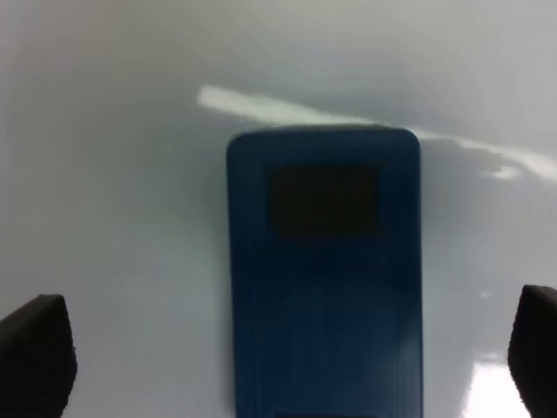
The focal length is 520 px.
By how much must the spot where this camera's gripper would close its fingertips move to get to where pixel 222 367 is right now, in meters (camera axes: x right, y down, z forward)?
(-0.023, 0.021, 0.056)

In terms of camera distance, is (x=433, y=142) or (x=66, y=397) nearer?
(x=66, y=397)

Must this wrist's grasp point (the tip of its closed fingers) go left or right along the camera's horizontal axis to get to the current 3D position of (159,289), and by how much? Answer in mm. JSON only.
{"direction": "left", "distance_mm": 44}

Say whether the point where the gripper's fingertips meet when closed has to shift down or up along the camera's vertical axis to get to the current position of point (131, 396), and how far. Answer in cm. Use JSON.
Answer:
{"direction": "down", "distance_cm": 3.2}

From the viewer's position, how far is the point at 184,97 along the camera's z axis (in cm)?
17.2

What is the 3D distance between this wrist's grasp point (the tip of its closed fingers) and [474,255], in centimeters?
7.7

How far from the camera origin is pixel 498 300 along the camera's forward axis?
0.167 metres

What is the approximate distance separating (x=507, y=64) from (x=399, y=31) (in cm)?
3.4

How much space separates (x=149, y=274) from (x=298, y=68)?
8.4 cm

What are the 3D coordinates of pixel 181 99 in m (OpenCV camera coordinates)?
(-0.031, -0.037, 0.173)

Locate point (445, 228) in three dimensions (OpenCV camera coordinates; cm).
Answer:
(5.4, 0.5, 16.9)

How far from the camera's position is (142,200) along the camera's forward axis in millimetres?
177

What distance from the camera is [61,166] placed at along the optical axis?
178 mm

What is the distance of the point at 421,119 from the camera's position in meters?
0.168

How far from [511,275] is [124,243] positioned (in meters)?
0.126

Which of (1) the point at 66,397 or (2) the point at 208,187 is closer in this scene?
(1) the point at 66,397

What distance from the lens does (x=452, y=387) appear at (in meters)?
0.169

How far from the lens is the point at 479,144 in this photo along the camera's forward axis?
0.165m

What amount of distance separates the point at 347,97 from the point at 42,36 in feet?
0.333

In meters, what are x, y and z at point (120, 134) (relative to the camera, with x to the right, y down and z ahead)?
(-0.052, -0.026, 0.176)

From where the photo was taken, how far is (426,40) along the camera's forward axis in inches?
6.31

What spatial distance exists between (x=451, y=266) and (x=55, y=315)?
11.8cm

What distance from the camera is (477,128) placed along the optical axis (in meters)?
0.165

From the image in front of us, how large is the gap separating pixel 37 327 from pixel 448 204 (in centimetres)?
12.3
